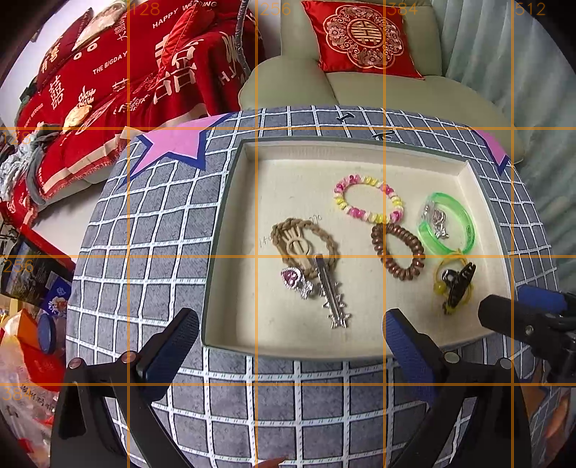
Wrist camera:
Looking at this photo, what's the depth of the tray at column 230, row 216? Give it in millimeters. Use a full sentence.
Measured from the camera, the tray at column 230, row 216 is 202 millimeters away.
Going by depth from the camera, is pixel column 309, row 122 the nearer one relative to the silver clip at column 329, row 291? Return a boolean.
False
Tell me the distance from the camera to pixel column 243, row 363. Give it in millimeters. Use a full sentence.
From the lens, pixel column 243, row 363 is about 164 millimeters away.
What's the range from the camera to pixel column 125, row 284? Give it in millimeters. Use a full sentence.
The image puts pixel column 125, row 284 at a depth of 197 millimeters.
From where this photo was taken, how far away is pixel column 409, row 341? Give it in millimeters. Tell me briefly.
The scene depth at pixel column 409, row 341 is 79 millimeters.
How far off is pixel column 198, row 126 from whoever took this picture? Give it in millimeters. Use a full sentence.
In this image, the depth of pixel column 198, row 126 is roughly 304 millimeters.
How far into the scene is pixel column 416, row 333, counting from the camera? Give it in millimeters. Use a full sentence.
In this image, the depth of pixel column 416, row 333 is roughly 82 millimeters.
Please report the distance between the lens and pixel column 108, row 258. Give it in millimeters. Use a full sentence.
The camera sees pixel column 108, row 258 at a depth of 211 millimeters.
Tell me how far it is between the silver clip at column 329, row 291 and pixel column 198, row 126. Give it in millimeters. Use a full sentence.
The 3D distance between the silver clip at column 329, row 291 and pixel column 198, row 126 comes to 323 millimeters.
